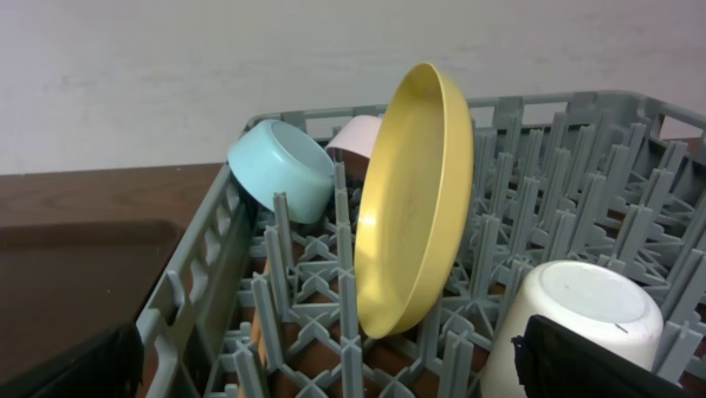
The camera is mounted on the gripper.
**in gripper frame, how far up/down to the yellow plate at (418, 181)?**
0.029 m down

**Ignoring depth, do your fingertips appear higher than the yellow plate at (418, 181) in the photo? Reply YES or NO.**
NO

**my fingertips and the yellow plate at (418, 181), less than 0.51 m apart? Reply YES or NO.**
YES

